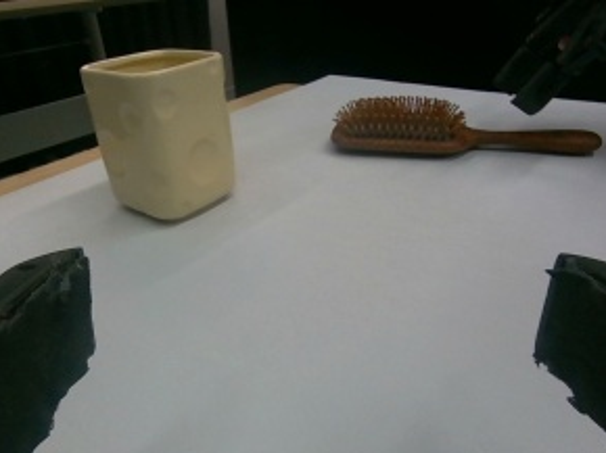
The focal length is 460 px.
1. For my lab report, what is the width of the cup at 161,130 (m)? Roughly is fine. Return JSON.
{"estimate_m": 0.10}
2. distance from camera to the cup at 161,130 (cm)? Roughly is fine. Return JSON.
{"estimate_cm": 30}
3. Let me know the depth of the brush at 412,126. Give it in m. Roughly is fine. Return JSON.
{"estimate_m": 0.41}
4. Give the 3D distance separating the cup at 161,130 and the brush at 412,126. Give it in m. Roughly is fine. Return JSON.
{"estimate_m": 0.23}
